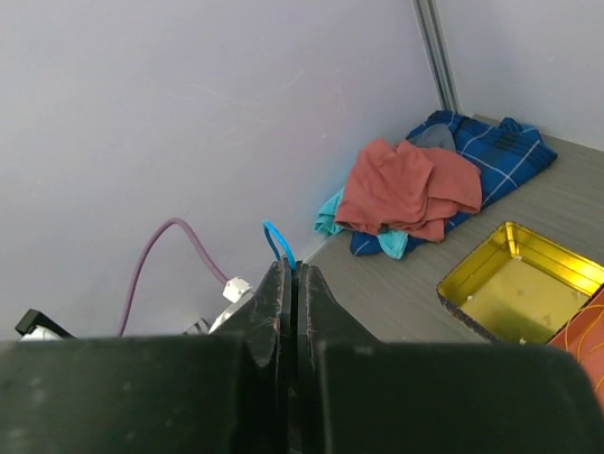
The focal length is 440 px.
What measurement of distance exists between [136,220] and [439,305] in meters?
0.526

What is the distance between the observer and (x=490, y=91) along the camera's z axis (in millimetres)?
880

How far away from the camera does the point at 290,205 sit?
0.904m

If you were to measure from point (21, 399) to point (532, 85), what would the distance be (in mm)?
911

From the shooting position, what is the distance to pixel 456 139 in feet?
2.810

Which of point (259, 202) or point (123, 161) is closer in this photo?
point (123, 161)

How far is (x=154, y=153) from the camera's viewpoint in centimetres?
71.6

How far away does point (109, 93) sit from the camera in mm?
643

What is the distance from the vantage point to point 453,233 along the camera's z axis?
2.567ft

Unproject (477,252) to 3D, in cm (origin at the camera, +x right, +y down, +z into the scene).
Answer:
(27.6, 4.0, 68.5)

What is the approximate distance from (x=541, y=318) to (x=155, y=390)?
69.3 cm

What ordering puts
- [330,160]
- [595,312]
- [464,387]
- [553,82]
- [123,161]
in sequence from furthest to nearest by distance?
1. [330,160]
2. [553,82]
3. [123,161]
4. [595,312]
5. [464,387]

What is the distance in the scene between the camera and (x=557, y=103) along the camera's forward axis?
0.767 m

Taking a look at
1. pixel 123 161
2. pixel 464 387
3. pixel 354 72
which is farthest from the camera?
pixel 354 72

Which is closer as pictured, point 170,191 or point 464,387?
point 464,387

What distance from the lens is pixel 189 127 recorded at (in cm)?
72.7

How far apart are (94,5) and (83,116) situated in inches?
6.02

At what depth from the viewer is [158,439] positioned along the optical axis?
3.0cm

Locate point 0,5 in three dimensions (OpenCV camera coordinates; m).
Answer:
(-0.373, -0.275, 0.538)

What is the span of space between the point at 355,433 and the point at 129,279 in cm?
83.2

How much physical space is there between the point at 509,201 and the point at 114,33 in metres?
0.693

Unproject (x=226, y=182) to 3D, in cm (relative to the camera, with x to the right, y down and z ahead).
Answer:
(-13.8, -8.2, 80.6)

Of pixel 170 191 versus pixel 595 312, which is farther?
pixel 170 191
